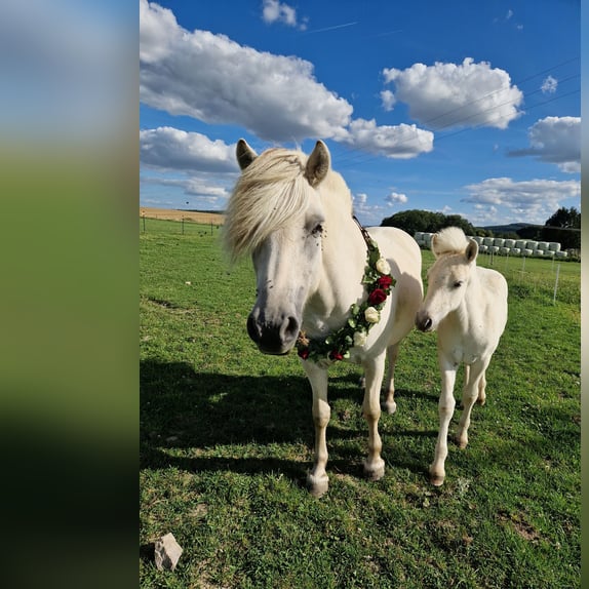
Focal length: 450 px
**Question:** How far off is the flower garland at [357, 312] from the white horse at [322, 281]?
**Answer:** About 0.24m, straight-line.

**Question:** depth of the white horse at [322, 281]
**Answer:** Close to 1.86m.

